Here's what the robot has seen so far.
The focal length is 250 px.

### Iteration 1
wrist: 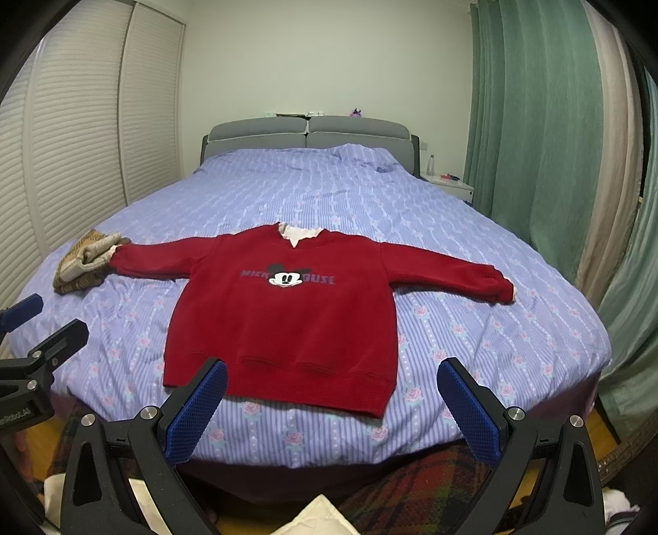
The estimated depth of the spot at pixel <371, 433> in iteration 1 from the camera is 10.5 in.
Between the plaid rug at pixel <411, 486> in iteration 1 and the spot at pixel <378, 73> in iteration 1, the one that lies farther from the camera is the spot at pixel <378, 73> in iteration 1.

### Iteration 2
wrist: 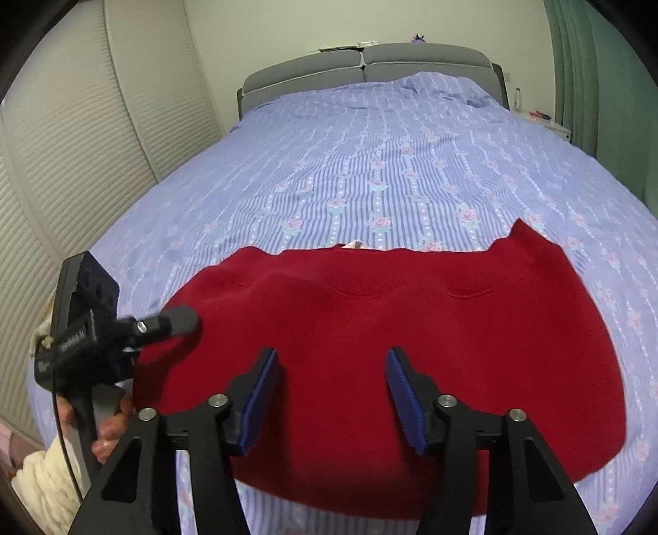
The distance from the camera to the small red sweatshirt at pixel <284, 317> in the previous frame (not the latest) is 14.2 in.
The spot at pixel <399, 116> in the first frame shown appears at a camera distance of 75.3 in.
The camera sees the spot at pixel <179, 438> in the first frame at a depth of 2.4 in.
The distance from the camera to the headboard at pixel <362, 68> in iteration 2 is 46.7 in.
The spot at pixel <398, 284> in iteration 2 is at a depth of 6.9 in.
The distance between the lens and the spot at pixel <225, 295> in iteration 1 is 15.2 in.
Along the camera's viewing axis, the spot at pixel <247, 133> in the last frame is 36.6 in out.
